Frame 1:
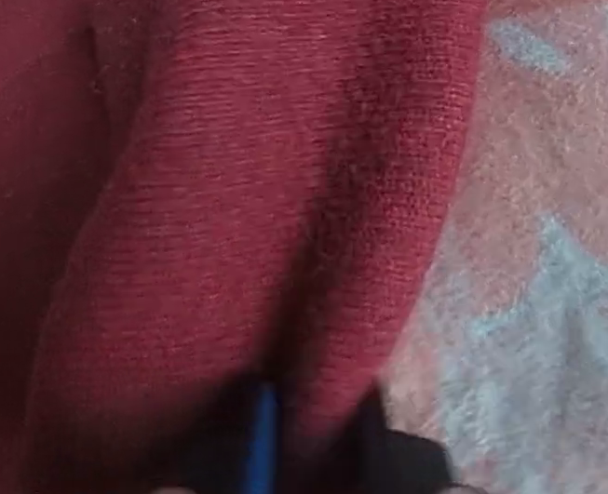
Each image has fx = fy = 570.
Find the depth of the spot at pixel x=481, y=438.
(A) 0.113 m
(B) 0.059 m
(A) 0.113 m
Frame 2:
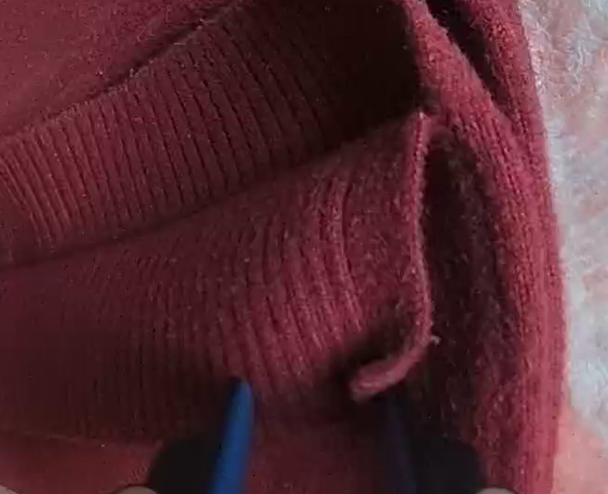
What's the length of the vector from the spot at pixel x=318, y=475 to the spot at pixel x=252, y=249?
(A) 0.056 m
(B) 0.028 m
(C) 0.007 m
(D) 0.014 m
(A) 0.056 m
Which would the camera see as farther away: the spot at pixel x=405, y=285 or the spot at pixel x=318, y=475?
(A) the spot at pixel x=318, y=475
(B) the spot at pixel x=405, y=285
(A) the spot at pixel x=318, y=475
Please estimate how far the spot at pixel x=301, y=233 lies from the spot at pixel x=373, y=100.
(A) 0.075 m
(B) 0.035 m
(B) 0.035 m
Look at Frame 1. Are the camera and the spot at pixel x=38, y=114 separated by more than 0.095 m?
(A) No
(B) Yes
(B) Yes
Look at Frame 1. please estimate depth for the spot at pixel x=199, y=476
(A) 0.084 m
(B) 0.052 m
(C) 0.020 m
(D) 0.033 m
(A) 0.084 m
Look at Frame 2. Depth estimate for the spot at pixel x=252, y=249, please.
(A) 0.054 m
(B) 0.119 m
(B) 0.119 m
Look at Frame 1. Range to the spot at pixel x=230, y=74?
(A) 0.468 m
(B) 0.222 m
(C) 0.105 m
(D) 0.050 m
(C) 0.105 m
